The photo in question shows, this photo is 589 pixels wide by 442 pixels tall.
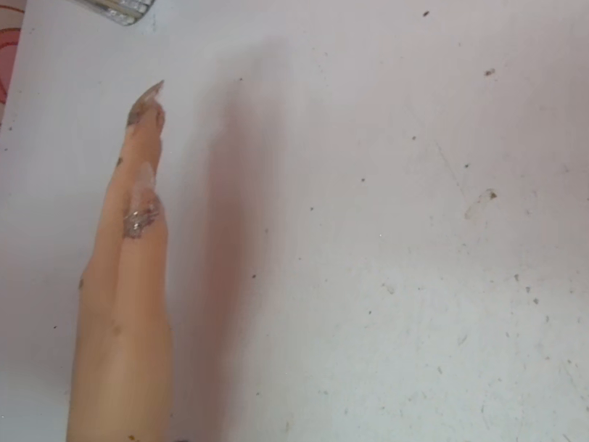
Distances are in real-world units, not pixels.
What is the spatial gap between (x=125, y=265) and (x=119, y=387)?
0.174 feet

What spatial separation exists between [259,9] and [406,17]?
12.4 centimetres

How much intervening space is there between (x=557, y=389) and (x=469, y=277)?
0.053 m

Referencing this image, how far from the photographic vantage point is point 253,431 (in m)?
0.276

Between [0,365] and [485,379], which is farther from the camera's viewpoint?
[0,365]

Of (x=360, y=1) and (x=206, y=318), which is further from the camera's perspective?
(x=206, y=318)

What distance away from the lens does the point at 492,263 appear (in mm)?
189

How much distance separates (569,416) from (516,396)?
21mm

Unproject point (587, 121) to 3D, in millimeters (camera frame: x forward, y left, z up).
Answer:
(166, -113, 36)

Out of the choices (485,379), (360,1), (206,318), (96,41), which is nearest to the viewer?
(485,379)

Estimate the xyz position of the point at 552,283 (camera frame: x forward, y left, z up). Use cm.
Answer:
(16.9, -9.7, -2.3)

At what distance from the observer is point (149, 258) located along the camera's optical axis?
0.274 metres

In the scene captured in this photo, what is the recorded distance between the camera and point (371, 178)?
9.51 inches

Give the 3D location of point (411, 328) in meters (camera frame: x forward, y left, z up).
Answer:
(0.213, -0.052, -0.044)

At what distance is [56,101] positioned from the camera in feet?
1.791

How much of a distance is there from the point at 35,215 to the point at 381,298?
403mm

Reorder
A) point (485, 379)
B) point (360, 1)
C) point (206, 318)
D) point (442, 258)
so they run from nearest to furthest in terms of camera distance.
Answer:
point (485, 379) → point (442, 258) → point (360, 1) → point (206, 318)

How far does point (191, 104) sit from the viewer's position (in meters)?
0.369

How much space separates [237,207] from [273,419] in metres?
0.114

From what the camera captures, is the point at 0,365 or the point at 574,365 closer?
the point at 574,365

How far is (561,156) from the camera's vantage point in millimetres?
172

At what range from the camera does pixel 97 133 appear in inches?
18.43

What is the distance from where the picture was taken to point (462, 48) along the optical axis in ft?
0.698
